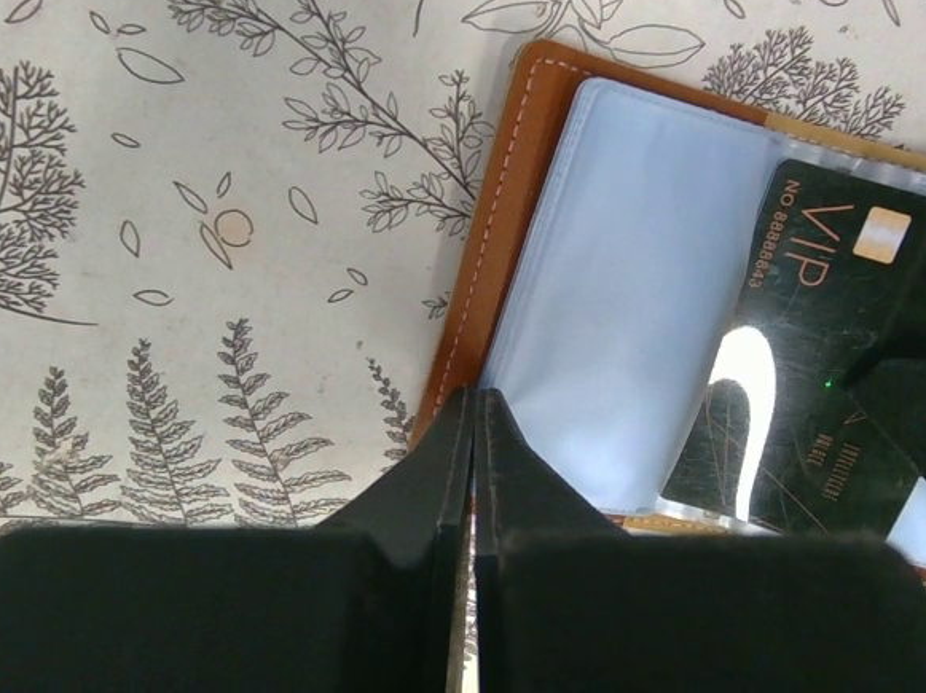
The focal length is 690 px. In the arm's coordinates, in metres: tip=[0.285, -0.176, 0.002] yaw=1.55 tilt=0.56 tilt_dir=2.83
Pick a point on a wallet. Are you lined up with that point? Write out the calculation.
Wallet: pixel (611, 246)
Spot straight below the gripper: (471, 392)
Offset right in the picture ~ 0.029 m
Offset up in the picture ~ 0.034 m
Picture right, in the arm's axes = (cos(yaw), sin(yaw)) = (cos(1.55), sin(1.55)) = (0.021, 1.000)
Picture up, in the arm's axes = (-sin(yaw), cos(yaw)) = (-1.000, 0.021)
Move = offset right * picture right + offset up * picture up = 0.029 * (0.021, 1.000) + 0.034 * (-1.000, 0.021) = (-0.033, 0.030) m
Goal = tip + move = (0.285, -0.176) + (-0.033, 0.030) = (0.252, -0.146) m
Distance to move = sqrt((-0.033)**2 + 0.030**2) = 0.045 m
Lined up (within 0.02 m)? 0.045 >= 0.02, so no
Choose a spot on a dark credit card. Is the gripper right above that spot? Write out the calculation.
Dark credit card: pixel (883, 271)
Spot straight below the gripper: (471, 392)
Offset right in the picture ~ 0.089 m
Offset up in the picture ~ 0.028 m
Picture right, in the arm's axes = (cos(yaw), sin(yaw)) = (cos(1.55), sin(1.55)) = (0.021, 1.000)
Picture up, in the arm's axes = (-sin(yaw), cos(yaw)) = (-1.000, 0.021)
Move = offset right * picture right + offset up * picture up = 0.089 * (0.021, 1.000) + 0.028 * (-1.000, 0.021) = (-0.026, 0.090) m
Goal = tip + move = (0.285, -0.176) + (-0.026, 0.090) = (0.259, -0.086) m
Distance to move = sqrt((-0.026)**2 + 0.090**2) = 0.094 m
Lined up (within 0.02 m)? 0.094 >= 0.02, so no
